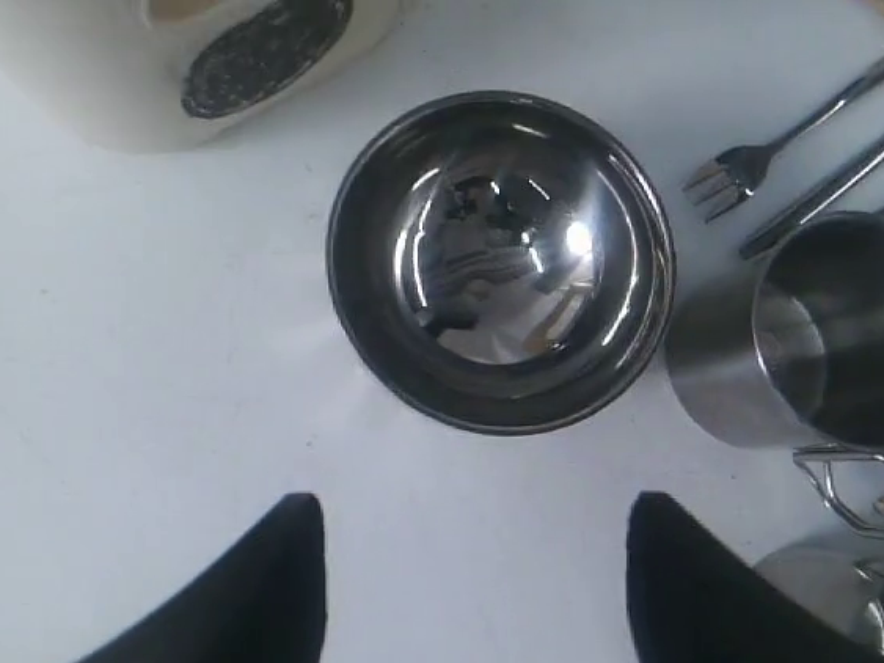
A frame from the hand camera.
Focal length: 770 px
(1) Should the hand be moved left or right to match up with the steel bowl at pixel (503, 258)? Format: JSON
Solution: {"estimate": "right"}
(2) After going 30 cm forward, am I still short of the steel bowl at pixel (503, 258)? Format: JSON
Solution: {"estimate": false}
